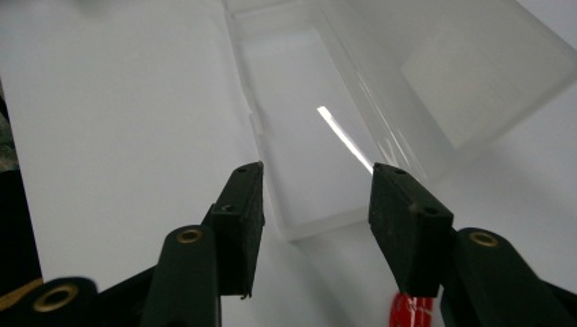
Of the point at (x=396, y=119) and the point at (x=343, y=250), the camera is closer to the point at (x=343, y=250).
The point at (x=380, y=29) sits twenty-three centimetres from the camera.
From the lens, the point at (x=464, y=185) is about sixteen centimetres away.
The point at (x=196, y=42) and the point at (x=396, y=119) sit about seventeen centimetres from each other.
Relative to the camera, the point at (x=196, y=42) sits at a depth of twenty-five centimetres.
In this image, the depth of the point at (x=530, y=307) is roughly five centimetres.
